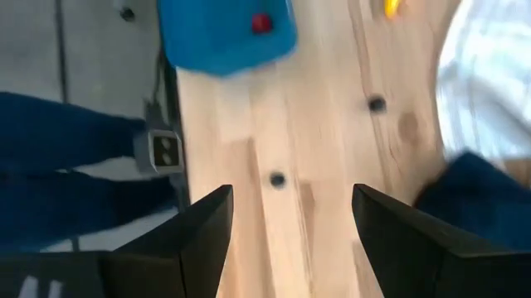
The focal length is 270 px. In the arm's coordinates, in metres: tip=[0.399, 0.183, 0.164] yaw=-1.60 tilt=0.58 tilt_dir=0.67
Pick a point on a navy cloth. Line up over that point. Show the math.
Navy cloth: at (476, 199)
Going straight down, the gripper lands at: (348, 178)
Offset right in the image ≈ 0.095 m
Offset up in the image ≈ -0.012 m
Image right, in the arm's axes = (cos(yaw), sin(yaw)) = (cos(-1.60), sin(-1.60)) = (-0.029, -1.000)
Image up, in the arm's axes = (-sin(yaw), cos(yaw)) = (1.000, -0.029)
Move = offset right * image right + offset up * image up = 0.095 * (-0.029, -1.000) + (-0.012) * (1.000, -0.029) = (-0.015, -0.095) m
New position = tip + move = (0.399, 0.183) + (-0.015, -0.095) = (0.384, 0.088) m
Length of the move = sqrt((-0.015)^2 + (-0.095)^2) = 0.096 m
Already lined up (within 0.02 m)? 0.096 >= 0.02, so no
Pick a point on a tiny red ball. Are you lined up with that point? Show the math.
Tiny red ball: at (262, 23)
Going straight down, the gripper lands at: (348, 178)
Offset right in the image ≈ -0.082 m
Offset up in the image ≈ 0.163 m
Image right, in the arm's axes = (cos(yaw), sin(yaw)) = (cos(-1.60), sin(-1.60)) = (-0.029, -1.000)
Image up, in the arm's axes = (-sin(yaw), cos(yaw)) = (1.000, -0.029)
Move = offset right * image right + offset up * image up = -0.082 * (-0.029, -1.000) + 0.163 * (1.000, -0.029) = (0.165, 0.077) m
New position = tip + move = (0.399, 0.183) + (0.165, 0.077) = (0.564, 0.260) m
Length of the move = sqrt(0.165^2 + 0.077^2) = 0.182 m
Lined up (within 0.02 m)? 0.182 >= 0.02, so no
